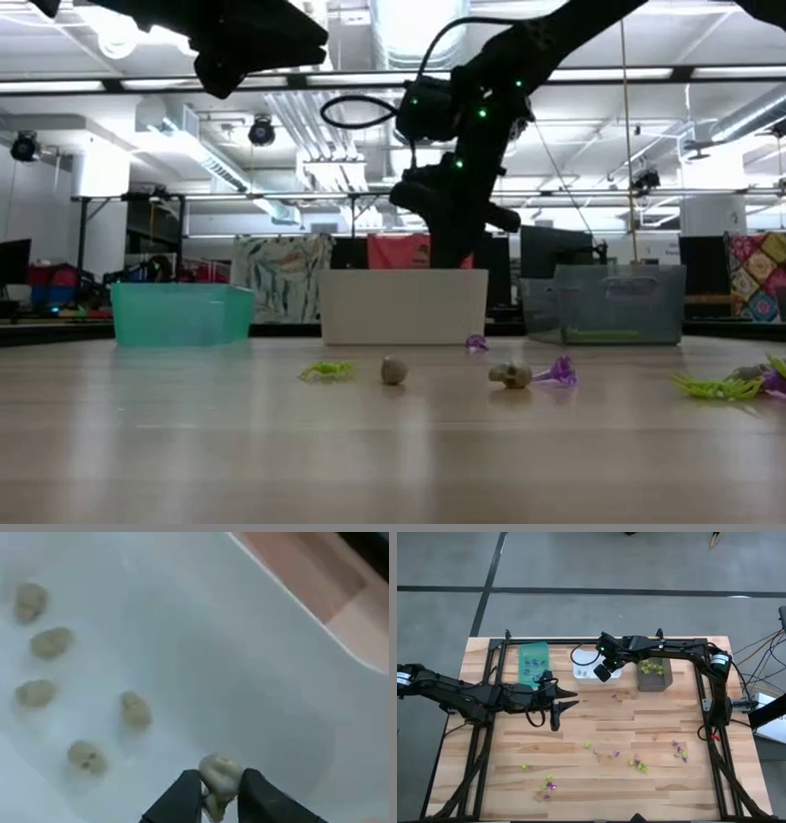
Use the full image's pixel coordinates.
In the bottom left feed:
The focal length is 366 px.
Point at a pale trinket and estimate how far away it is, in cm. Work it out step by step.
Position in the image: (219, 772)
Edges: (209, 818), (223, 757)
Size in the image = √((223 − 209)² + (818 − 757)²) = 63 px
Physical size ≈ 1.8 cm
Distance = focal length × physical size / size in the image = 366 × 1.8 / 63 = 10.5 cm
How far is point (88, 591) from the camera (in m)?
0.186
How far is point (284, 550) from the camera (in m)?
0.195
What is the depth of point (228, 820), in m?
0.179
